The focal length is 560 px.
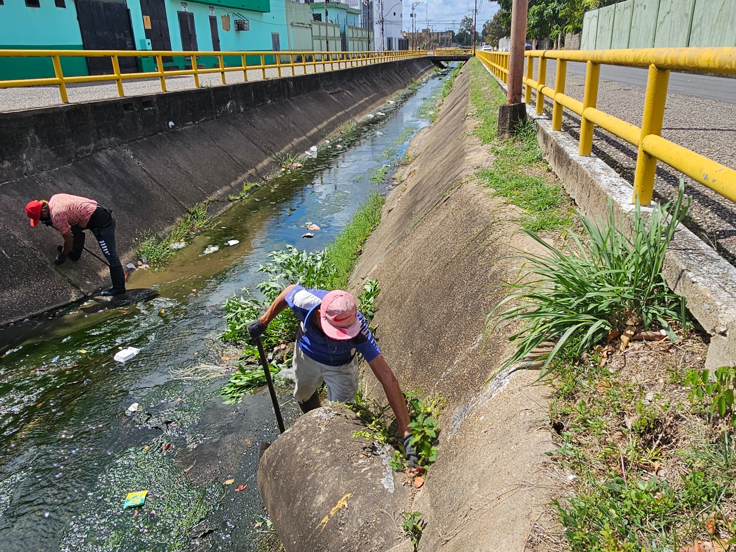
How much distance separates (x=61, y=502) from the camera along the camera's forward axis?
12.7ft

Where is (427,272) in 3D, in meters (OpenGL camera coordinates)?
(0.55, 0.04, -5.08)

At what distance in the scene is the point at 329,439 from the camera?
10.8 ft

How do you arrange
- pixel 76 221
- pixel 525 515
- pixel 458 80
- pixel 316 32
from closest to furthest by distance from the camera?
pixel 525 515, pixel 76 221, pixel 458 80, pixel 316 32

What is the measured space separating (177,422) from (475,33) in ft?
227

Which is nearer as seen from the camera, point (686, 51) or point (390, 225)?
point (686, 51)

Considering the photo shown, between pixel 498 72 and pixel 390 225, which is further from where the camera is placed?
pixel 498 72

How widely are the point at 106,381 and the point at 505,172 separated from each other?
449 cm

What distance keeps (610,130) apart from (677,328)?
1703mm

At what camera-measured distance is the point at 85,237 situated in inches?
301

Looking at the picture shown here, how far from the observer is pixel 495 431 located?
2.65 m

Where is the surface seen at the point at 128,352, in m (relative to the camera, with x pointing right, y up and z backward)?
(-2.46, -0.78, -5.75)

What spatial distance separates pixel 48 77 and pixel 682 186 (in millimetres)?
17534

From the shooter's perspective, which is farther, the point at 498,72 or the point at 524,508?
the point at 498,72

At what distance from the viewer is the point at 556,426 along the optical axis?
240 centimetres

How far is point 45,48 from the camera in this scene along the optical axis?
16.2 m

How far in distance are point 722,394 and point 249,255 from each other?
7.26 meters

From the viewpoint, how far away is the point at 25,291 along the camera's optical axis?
264 inches

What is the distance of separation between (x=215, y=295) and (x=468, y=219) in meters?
3.58

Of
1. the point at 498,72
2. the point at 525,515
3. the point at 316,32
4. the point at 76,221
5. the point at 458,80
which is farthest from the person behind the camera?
the point at 316,32

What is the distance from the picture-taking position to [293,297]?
3.92m

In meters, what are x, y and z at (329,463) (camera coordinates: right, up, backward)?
(-0.21, -1.06, -3.13)

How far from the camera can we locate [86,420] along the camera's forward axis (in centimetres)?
476
